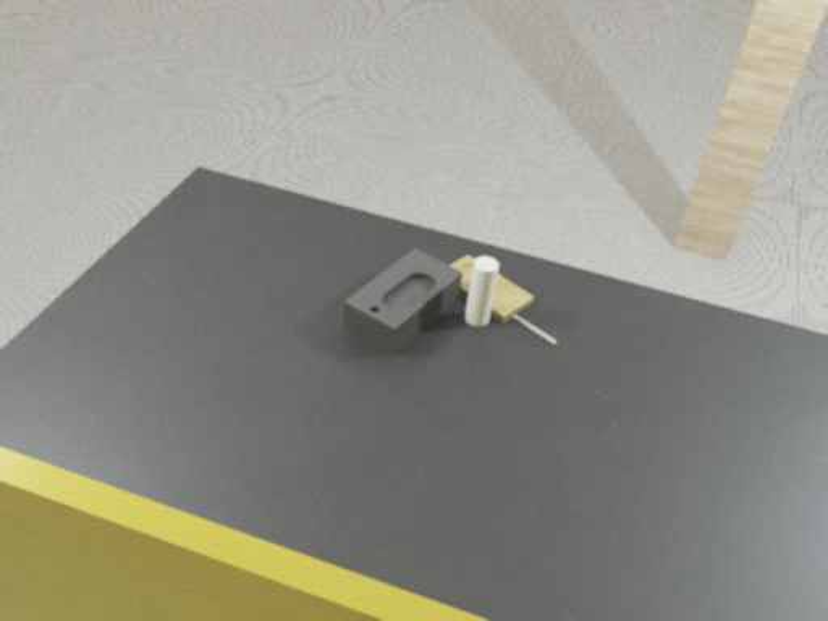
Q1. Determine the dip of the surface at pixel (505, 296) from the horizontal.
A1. about 0 deg

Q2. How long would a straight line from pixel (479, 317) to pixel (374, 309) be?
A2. about 13 cm

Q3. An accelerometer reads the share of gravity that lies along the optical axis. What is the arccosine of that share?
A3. about 50 deg

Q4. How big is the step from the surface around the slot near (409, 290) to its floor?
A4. about 1 cm

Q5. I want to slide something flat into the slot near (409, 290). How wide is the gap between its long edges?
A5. about 4 cm

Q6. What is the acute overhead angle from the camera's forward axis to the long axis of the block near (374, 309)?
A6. about 32 deg

